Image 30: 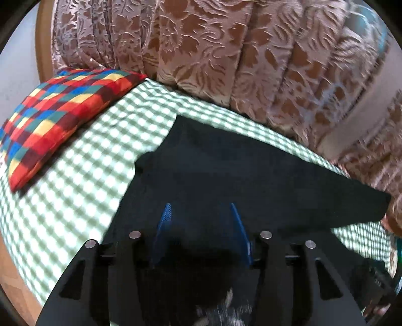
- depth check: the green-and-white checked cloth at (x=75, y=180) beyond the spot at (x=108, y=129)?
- no
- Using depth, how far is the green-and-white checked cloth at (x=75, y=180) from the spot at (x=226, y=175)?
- approx. 250 millimetres
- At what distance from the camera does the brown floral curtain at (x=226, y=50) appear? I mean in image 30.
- approx. 259 millimetres
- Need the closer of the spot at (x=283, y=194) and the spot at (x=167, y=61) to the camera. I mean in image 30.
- the spot at (x=283, y=194)
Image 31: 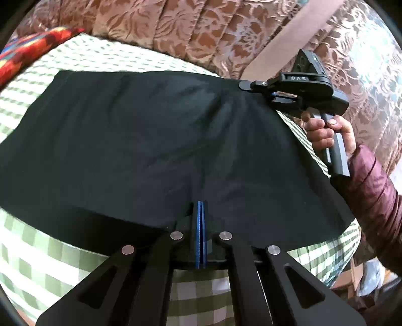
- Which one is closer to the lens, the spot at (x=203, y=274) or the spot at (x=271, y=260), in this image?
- the spot at (x=271, y=260)
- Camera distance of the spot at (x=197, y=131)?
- approx. 158 millimetres
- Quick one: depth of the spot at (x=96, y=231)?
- approx. 80 millimetres
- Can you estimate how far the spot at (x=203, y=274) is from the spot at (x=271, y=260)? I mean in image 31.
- approx. 66 millimetres
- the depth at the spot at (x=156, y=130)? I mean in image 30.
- approx. 297 millimetres
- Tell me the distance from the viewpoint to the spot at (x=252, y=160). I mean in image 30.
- approx. 261 millimetres
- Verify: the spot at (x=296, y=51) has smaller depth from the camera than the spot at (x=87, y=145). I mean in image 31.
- no
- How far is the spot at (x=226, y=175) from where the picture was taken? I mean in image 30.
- approx. 240 millimetres
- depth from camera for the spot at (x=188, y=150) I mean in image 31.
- approx. 145 millimetres
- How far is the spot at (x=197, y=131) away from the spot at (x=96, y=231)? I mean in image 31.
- approx. 131 millimetres
